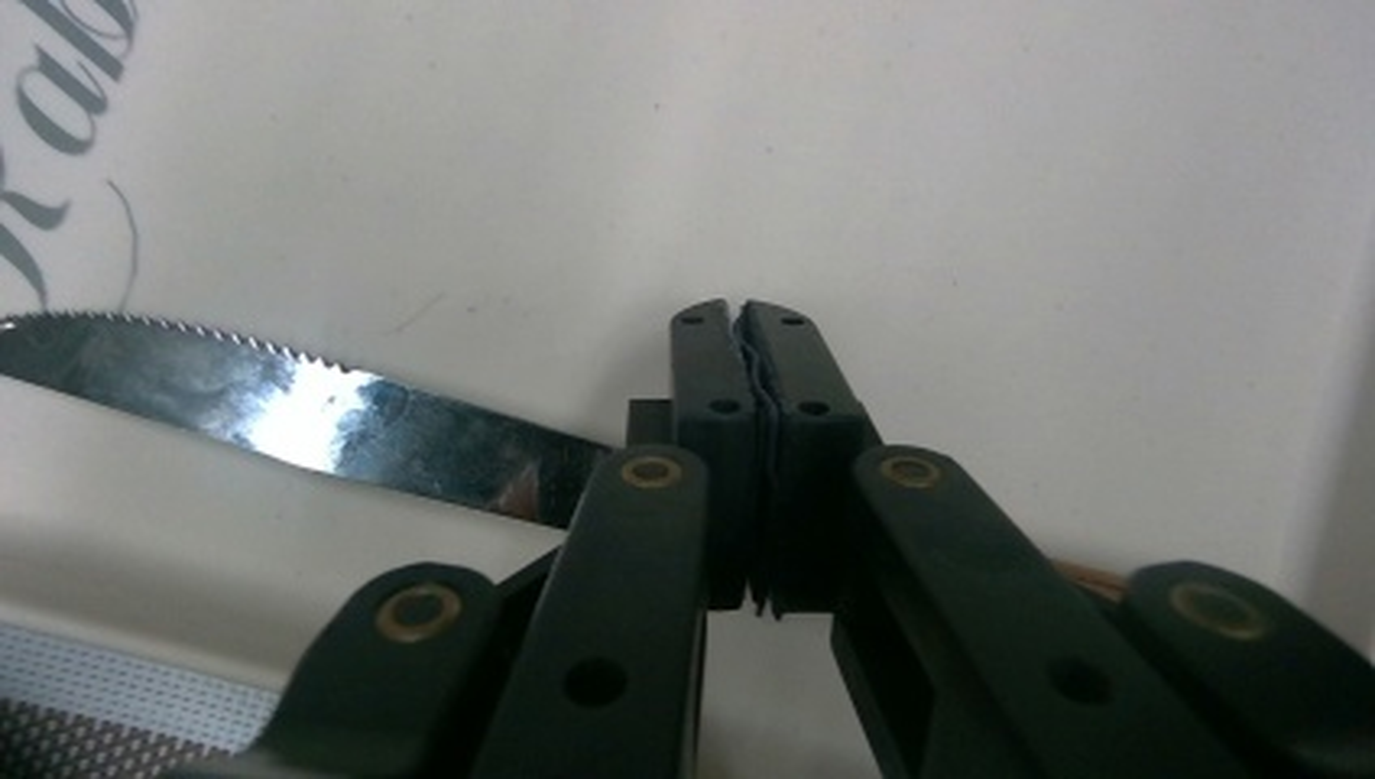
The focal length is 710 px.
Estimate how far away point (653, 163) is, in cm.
11.1
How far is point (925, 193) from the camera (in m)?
0.12
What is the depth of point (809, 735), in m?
0.11
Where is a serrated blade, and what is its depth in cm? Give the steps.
Position in the image: (303, 410)
Edges: (283, 458), (313, 358)
Apparent size = sqrt((313 - 283)^2 + (458 - 358)^2) = 104 px
Real size ≈ 1.5 cm
Distance from the camera = focal length * real size / apparent size = 710 * 1.5 / 104 = 10.2 cm
